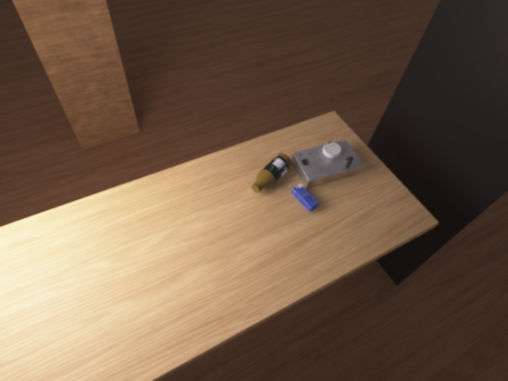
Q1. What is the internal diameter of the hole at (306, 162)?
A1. 3 cm

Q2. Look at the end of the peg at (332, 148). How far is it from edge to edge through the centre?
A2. 5 cm

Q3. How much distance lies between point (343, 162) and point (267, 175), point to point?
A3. 25 cm

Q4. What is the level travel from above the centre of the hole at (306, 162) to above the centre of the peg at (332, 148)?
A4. 10 cm

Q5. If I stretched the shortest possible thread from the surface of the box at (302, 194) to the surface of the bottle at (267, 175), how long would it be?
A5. 5 cm

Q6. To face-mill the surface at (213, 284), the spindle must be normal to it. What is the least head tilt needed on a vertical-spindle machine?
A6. 0°

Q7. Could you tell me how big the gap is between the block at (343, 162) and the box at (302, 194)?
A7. 2 cm

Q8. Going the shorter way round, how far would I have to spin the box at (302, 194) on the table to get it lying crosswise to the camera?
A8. 53°

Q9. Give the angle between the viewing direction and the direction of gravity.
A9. 36°

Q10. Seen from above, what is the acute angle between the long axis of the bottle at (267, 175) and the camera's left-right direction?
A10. 51°

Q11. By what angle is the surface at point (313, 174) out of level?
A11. 1°

